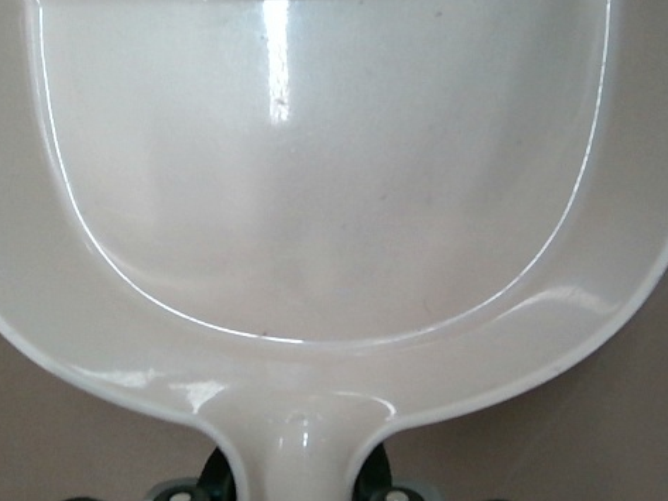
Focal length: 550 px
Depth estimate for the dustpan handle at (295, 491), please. about 129 millimetres
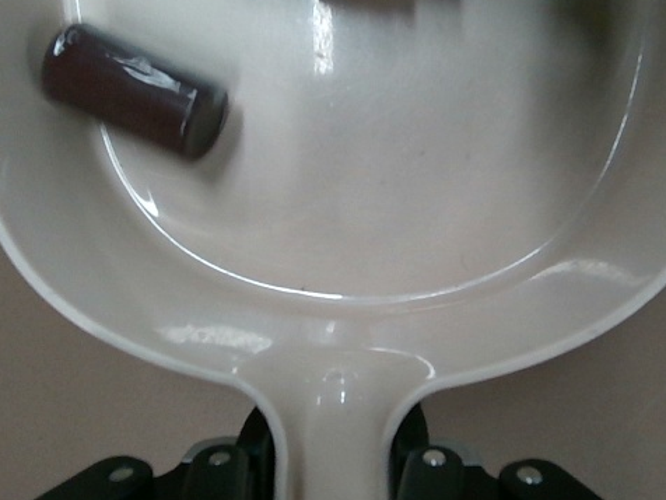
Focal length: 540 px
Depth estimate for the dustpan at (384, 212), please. about 199 millimetres
